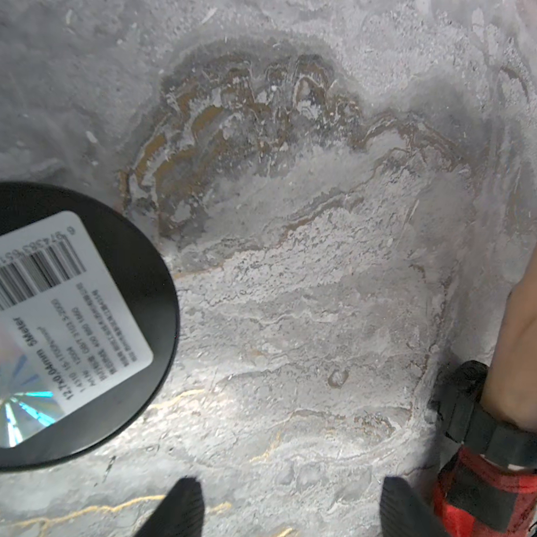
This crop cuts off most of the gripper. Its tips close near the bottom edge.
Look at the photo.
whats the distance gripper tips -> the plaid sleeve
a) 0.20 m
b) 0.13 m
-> a
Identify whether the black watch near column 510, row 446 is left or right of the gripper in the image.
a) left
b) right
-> b
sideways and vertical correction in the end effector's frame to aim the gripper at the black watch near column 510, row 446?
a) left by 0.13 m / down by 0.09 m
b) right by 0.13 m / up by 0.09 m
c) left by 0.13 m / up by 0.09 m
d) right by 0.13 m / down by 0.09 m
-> d
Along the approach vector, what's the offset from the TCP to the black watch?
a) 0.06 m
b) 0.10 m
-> b
